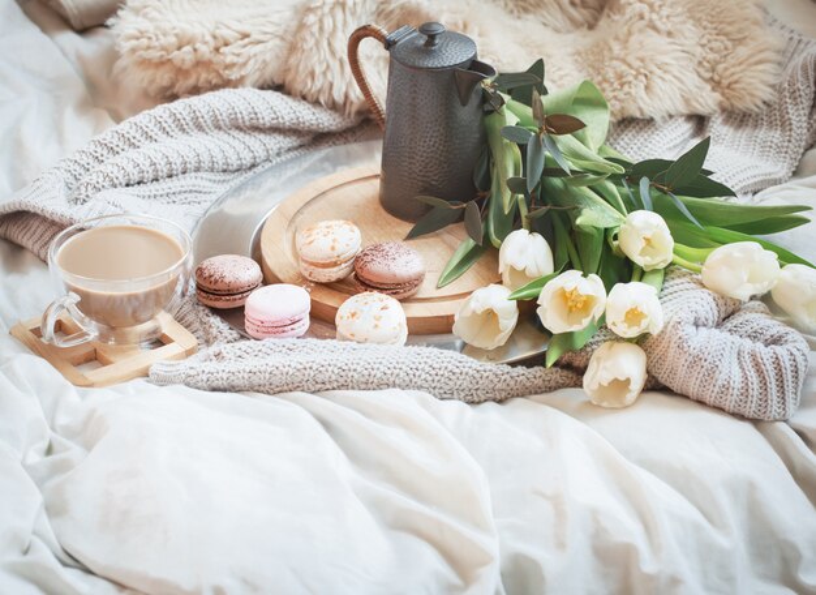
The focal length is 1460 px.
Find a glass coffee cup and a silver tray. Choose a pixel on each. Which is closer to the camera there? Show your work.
Glass coffee cup: at (116, 279), depth: about 105.3 cm
Silver tray: at (276, 187), depth: about 125.6 cm
Comparison: 105.3 < 125.6
Closer to the camera: glass coffee cup
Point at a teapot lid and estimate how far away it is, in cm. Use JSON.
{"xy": [434, 48], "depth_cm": 112.9}
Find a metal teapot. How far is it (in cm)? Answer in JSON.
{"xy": [426, 114], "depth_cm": 114.3}
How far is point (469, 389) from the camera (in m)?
1.049
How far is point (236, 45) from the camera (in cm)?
133.4
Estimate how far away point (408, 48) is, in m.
1.134
